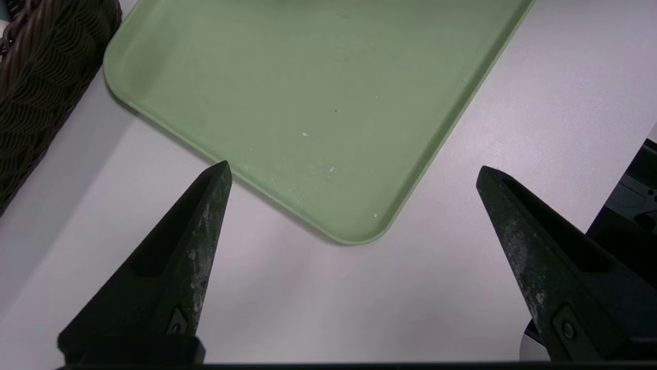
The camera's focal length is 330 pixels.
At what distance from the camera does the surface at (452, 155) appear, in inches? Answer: around 10.7 in
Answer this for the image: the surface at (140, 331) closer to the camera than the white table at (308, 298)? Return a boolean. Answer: true
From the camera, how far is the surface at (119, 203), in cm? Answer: around 27.6 cm
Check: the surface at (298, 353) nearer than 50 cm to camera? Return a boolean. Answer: true
